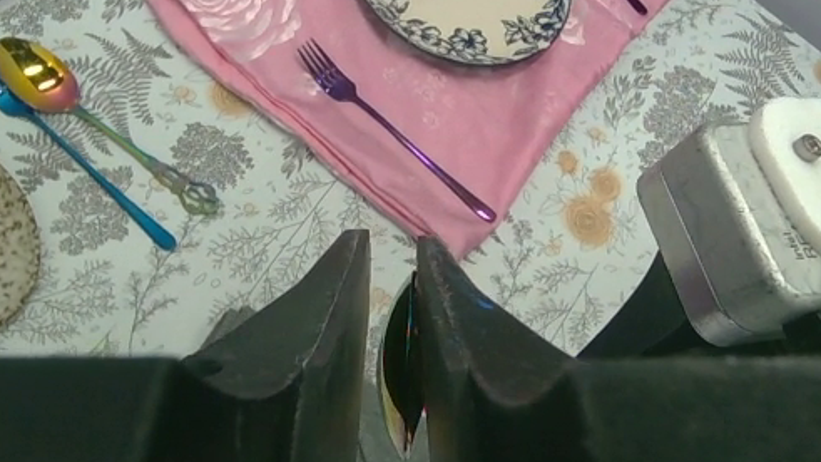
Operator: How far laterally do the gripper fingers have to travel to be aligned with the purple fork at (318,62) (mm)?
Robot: Just about 67 mm left.
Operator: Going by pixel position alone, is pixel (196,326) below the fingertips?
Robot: Yes.
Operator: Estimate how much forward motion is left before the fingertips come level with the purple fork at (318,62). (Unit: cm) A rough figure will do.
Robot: Looks like 34 cm.
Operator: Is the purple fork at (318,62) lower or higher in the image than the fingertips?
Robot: The purple fork at (318,62) is higher in the image.
